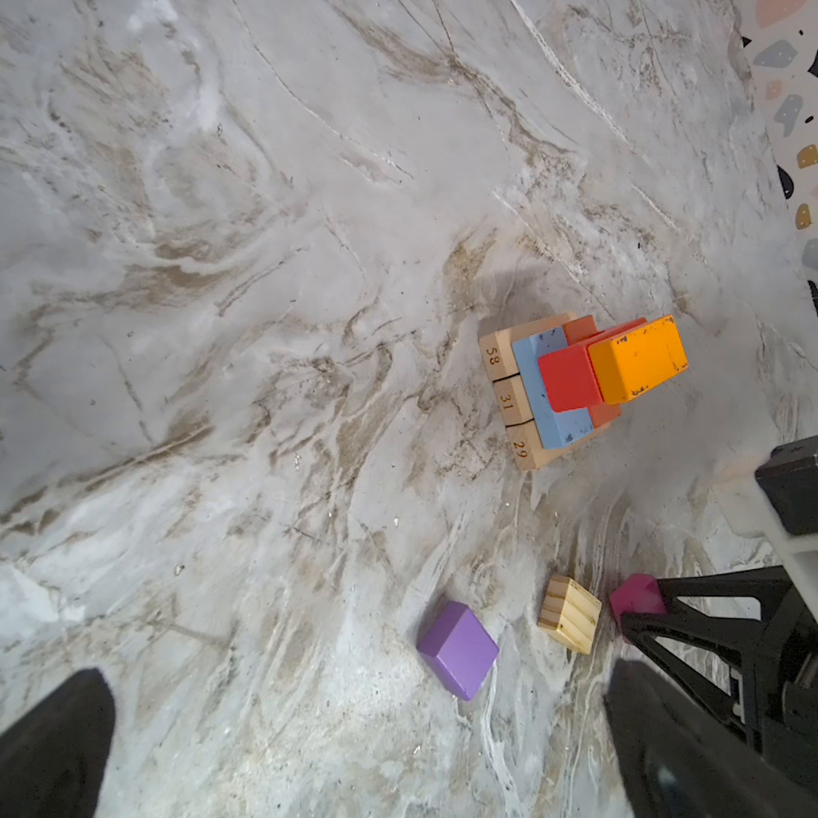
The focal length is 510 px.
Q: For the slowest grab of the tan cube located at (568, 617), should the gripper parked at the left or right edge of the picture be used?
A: left
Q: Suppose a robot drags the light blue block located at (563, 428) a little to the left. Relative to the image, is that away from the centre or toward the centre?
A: toward the centre
